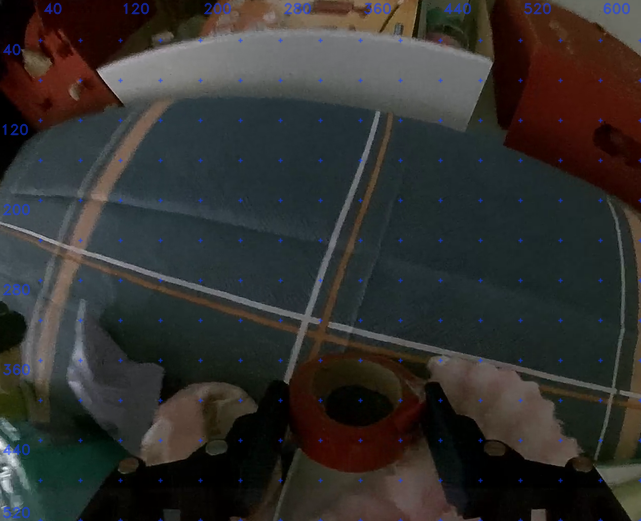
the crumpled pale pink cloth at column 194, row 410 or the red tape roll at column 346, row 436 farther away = The crumpled pale pink cloth.
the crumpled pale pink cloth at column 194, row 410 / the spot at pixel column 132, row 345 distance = 8 centimetres.
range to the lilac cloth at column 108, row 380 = 13 centimetres.
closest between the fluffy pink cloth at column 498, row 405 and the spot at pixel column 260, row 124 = The fluffy pink cloth at column 498, row 405.
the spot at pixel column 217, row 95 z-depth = 26 centimetres.
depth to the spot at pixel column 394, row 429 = 9 centimetres.
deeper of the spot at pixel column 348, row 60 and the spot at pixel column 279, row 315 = The spot at pixel column 348, row 60.
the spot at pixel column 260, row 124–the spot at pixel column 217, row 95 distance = 10 centimetres.
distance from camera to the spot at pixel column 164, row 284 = 17 centimetres.
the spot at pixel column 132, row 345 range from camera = 16 centimetres.
